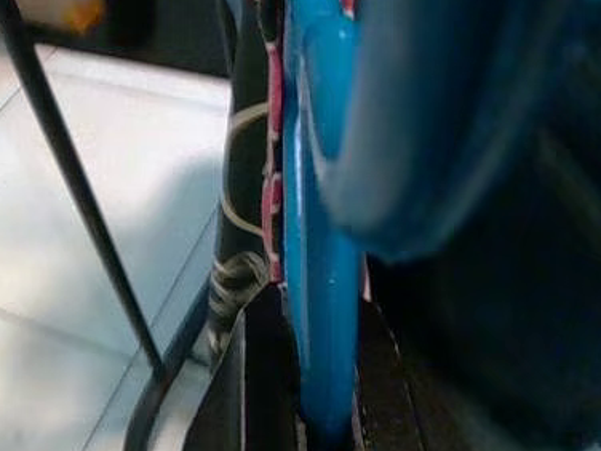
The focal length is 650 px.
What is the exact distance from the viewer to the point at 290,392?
0.073 m

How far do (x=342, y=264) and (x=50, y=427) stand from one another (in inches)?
33.44

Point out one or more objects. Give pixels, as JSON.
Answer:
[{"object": "blue hanger", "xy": [320, 163]}]

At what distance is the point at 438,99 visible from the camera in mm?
69

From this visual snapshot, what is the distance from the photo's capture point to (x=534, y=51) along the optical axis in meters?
0.068

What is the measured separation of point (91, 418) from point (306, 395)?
2.705 feet

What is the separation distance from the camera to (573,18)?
0.068m

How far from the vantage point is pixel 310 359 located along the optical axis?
0.070 metres

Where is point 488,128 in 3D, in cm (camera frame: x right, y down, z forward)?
(2.0, -1.0, 7.0)

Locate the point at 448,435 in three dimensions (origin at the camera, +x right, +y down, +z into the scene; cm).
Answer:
(1.6, 2.3, 7.3)

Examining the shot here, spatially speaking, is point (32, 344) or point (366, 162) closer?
point (366, 162)

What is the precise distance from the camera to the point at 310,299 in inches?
2.71

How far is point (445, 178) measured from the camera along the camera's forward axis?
2.84 inches

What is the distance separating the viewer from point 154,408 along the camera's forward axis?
0.731m

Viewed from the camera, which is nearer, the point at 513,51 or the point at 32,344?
the point at 513,51
